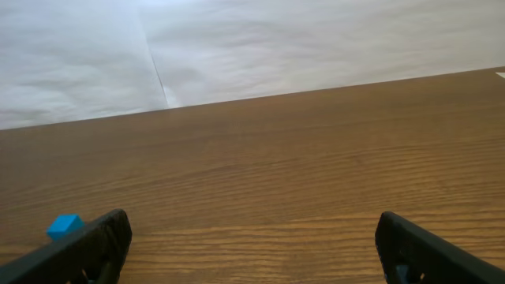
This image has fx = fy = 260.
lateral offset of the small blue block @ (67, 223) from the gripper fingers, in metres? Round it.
0.23m left
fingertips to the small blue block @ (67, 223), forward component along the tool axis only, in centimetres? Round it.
~16cm
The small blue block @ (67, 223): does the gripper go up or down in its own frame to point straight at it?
down
